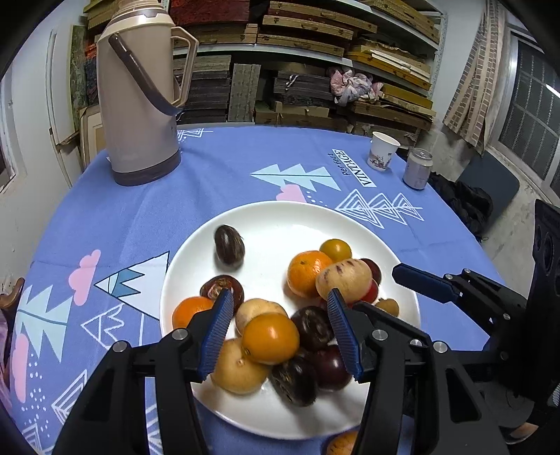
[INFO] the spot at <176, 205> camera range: 30.2 cm.
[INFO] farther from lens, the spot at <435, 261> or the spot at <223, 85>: The spot at <223, 85>.
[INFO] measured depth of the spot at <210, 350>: 7.7 cm.
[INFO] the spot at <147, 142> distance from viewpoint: 29.6 cm.
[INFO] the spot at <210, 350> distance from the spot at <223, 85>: 136.8 cm.
